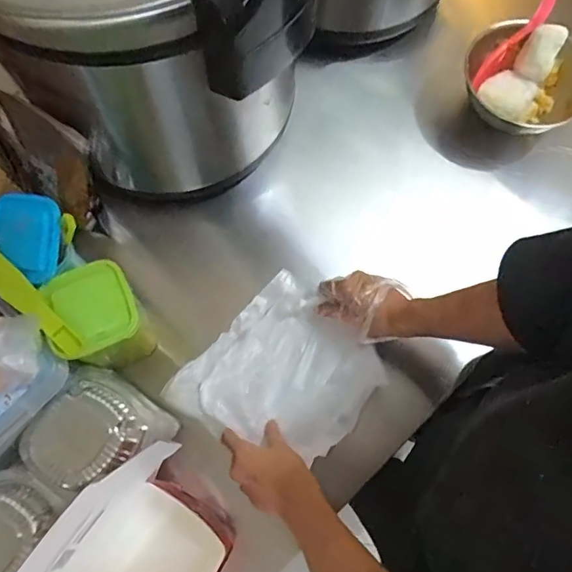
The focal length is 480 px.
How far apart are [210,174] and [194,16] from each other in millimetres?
325

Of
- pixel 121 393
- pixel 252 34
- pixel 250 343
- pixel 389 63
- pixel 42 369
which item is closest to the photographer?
pixel 252 34

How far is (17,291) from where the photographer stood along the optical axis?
1.746 ft

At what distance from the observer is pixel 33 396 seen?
512 millimetres

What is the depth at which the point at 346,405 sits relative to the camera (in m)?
0.655

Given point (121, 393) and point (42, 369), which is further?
point (121, 393)

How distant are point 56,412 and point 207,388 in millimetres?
180

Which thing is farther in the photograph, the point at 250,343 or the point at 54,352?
the point at 250,343

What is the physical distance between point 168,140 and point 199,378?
33.5 cm

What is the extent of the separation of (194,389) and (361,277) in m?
0.261

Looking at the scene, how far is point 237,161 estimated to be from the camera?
0.732 m

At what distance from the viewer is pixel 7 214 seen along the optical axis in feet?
1.765

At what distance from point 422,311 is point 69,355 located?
0.407 metres

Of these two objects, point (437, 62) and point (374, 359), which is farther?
point (437, 62)

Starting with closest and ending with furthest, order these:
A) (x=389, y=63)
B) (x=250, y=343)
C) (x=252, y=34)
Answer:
1. (x=252, y=34)
2. (x=250, y=343)
3. (x=389, y=63)

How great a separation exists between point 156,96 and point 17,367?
1.232 ft

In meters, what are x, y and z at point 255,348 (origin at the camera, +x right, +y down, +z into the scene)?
(-0.042, 0.086, 0.663)

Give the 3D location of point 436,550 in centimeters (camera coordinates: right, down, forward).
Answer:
(12.7, 22.4, 40.9)

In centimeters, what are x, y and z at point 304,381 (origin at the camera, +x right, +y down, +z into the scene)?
(2.6, 13.1, 66.2)

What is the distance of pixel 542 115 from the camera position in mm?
789

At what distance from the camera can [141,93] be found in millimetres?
625

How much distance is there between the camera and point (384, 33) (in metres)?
0.804

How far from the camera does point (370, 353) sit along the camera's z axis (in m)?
0.670
